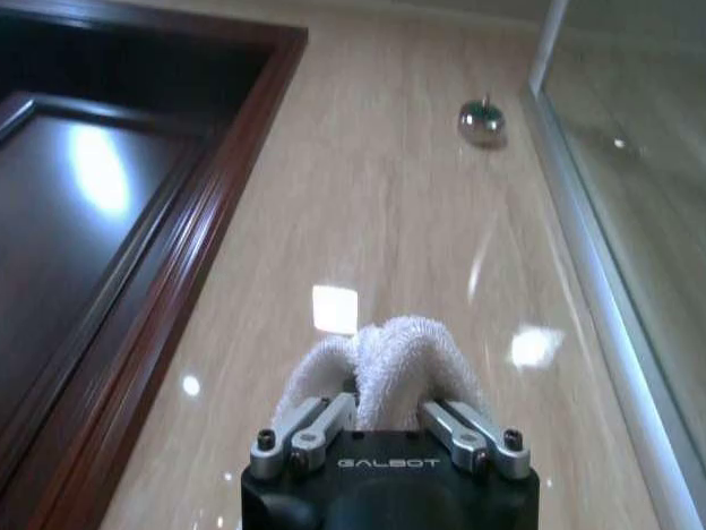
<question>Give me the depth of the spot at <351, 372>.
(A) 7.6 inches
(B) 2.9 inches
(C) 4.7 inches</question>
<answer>A</answer>
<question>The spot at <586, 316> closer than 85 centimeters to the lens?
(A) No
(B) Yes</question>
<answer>B</answer>
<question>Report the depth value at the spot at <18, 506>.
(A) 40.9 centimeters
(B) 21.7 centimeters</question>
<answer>A</answer>
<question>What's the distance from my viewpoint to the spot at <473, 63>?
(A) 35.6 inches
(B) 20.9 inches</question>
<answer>A</answer>
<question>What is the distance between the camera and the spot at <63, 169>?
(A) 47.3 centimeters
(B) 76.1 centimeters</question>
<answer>B</answer>
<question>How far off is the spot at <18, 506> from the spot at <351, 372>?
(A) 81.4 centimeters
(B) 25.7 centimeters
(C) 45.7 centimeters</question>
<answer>C</answer>
